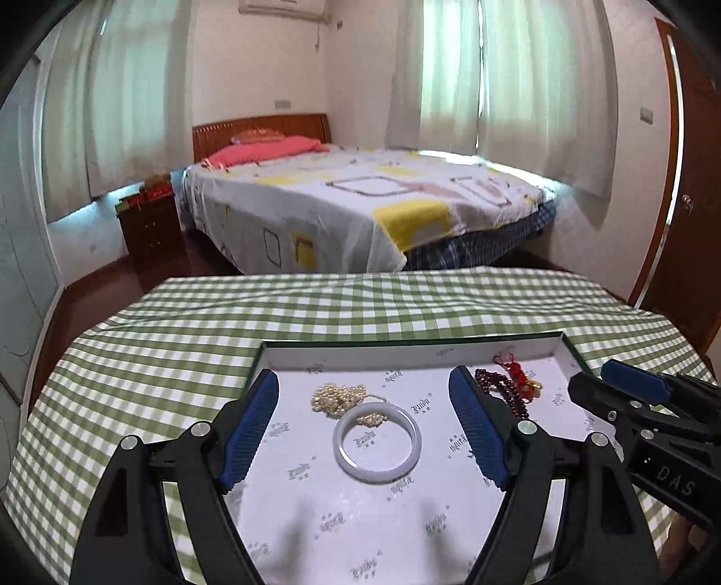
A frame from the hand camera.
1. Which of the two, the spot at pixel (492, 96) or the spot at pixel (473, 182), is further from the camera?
the spot at pixel (492, 96)
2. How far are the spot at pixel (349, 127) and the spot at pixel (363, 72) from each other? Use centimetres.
57.8 centimetres
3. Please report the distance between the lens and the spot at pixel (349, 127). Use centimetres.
222.9 centimetres
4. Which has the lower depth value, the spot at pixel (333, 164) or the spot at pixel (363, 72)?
the spot at pixel (333, 164)
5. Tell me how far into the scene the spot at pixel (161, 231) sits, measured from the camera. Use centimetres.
151.5 centimetres
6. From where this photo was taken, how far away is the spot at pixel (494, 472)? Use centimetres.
6.4 centimetres
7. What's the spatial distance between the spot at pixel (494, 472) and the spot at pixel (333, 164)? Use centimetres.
130.1 centimetres
